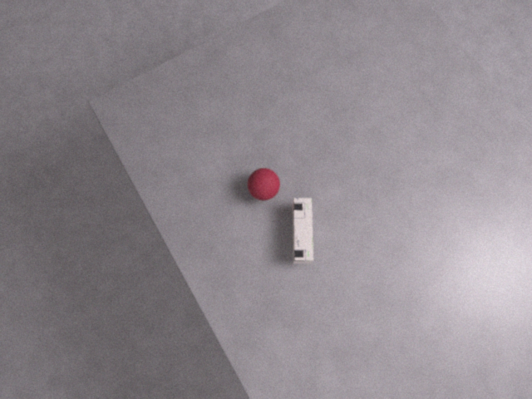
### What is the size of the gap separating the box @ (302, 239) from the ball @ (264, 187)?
~3.5 cm.

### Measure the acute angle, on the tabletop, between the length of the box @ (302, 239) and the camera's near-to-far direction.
~1 deg.

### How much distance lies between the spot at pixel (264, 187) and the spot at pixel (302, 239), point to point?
~12.5 cm.

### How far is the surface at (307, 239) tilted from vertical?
~90 deg.

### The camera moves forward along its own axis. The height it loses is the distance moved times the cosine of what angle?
~16 deg.

